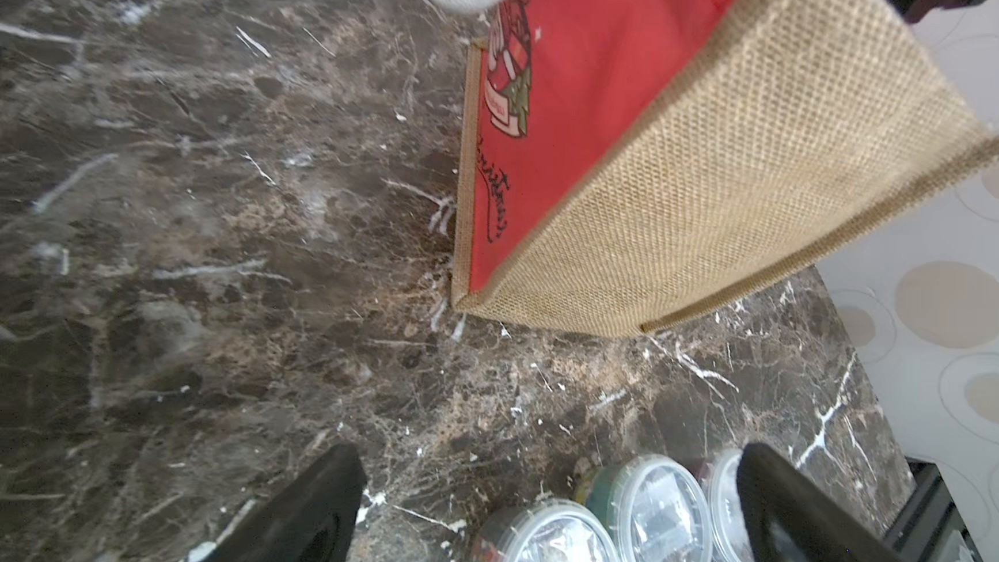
Is the target, the bag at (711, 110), left or right of where the fingers are? Reply in plain English.
Should be right.

How much more must the gripper move forward for its fingers to be level with the bag? (Unit: centimetres) Reply in plain English.
Still 7.3 centimeters.

